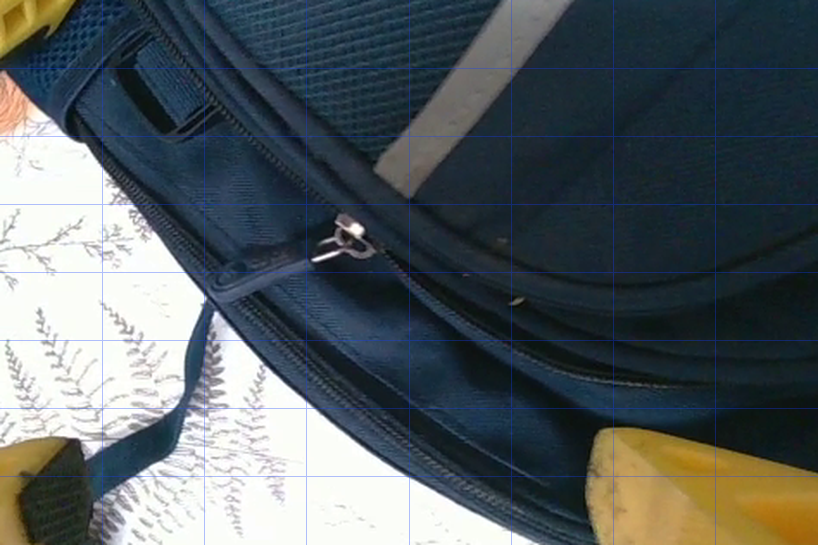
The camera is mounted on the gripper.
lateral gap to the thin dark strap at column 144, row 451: 0.064 m left.
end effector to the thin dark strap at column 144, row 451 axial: 0.105 m.
